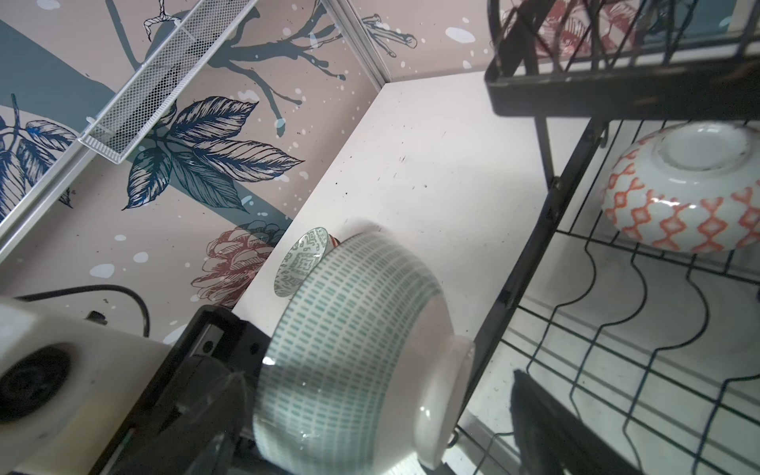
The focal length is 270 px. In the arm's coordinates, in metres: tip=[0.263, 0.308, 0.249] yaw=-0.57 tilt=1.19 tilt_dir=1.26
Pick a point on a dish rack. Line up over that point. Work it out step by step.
Dish rack: pixel (650, 399)
Spot straight below the gripper: (379, 386)
Offset right in the picture ≈ 0.111 m
Offset up in the picture ≈ 0.015 m, ignoring height (the point only appears below the landing spot because of the viewpoint)
Picture right, in the arm's axes = (cos(yaw), sin(yaw)) = (cos(-0.57), sin(-0.57)) = (0.842, -0.540)
Picture up, in the arm's axes = (-sin(yaw), cos(yaw)) = (0.540, 0.842)
Move = offset right · picture right + offset up · picture up = 0.111 · (0.842, -0.540) + 0.015 · (0.540, 0.842) = (0.102, -0.047) m
New position = tip + move = (0.263, 0.308) + (0.102, -0.047) = (0.365, 0.261) m
Length of the move = √(0.102² + (-0.047)²) = 0.112 m
Lined up before the move (within 0.02 m)? 0.112 ≥ 0.02, so no
